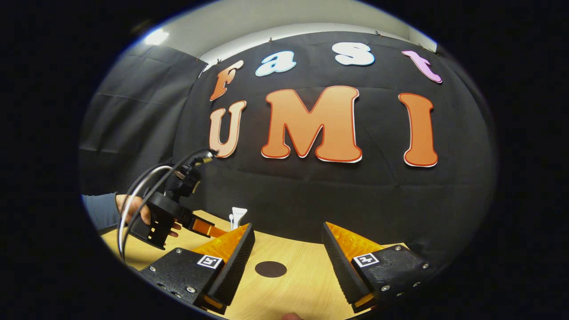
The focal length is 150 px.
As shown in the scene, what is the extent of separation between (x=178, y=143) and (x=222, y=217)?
59.1 centimetres

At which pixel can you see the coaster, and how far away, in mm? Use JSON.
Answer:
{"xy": [270, 269], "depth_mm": 301}

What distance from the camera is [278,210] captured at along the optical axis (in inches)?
20.15

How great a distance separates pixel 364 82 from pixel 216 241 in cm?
59.4

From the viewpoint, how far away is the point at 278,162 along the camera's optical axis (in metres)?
0.508

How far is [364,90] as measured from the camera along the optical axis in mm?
369

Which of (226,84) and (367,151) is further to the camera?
(226,84)

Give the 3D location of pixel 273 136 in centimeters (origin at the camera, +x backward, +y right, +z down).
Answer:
(-51.5, -4.6, -11.4)

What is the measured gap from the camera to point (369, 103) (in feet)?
1.196

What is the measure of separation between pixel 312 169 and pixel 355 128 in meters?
0.203

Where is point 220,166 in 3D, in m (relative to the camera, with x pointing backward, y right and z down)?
(-0.644, -0.321, 0.012)

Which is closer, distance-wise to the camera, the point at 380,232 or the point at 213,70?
the point at 380,232

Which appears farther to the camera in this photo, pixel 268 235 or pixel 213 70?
pixel 213 70

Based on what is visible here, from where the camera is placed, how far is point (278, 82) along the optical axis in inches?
20.67

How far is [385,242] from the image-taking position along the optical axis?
1.137ft

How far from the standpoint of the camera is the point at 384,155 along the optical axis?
353mm

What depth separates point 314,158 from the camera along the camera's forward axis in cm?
45.0

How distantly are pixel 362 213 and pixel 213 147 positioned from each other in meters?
0.745
